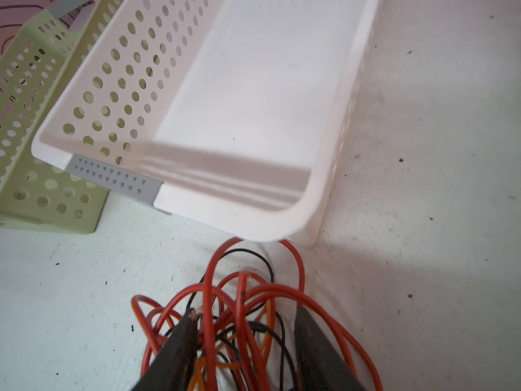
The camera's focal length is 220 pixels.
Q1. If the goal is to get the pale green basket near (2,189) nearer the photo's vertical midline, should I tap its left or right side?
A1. Left.

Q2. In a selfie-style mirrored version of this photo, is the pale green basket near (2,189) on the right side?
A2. Yes.

